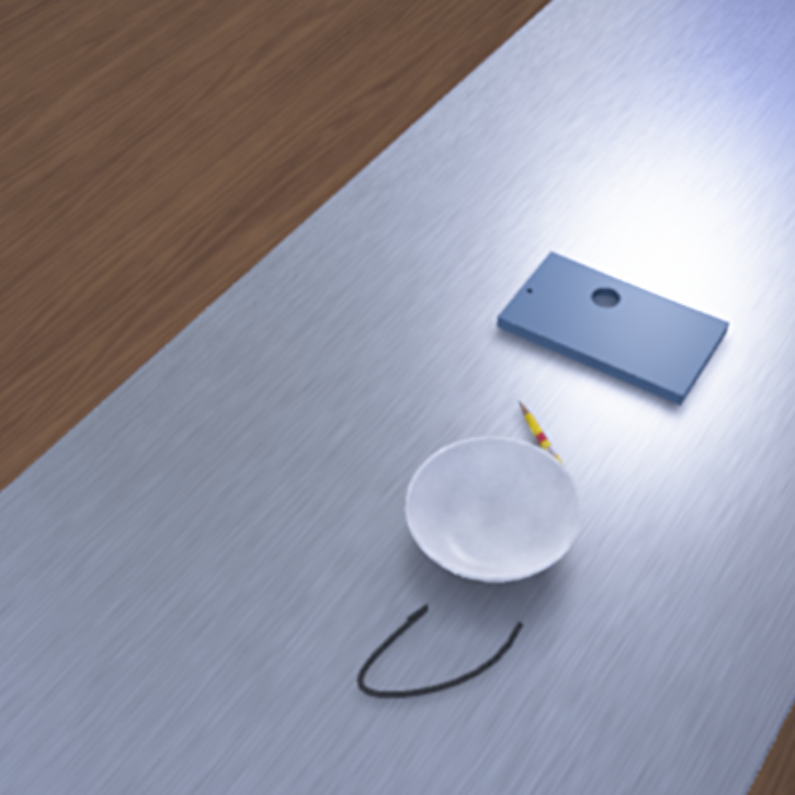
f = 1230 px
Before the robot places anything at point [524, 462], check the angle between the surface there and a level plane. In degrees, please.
55
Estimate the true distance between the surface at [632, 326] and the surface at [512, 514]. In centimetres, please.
25.4
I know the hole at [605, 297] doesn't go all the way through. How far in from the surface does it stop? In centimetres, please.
1.1
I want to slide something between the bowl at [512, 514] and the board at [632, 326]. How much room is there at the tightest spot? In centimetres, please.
14.7
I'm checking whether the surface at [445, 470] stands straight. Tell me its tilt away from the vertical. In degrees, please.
35
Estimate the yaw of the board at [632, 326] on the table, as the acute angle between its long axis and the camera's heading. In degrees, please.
56
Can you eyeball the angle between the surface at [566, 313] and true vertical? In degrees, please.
90
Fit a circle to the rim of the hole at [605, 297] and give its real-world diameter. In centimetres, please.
3.0
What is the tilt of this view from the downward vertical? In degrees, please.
41
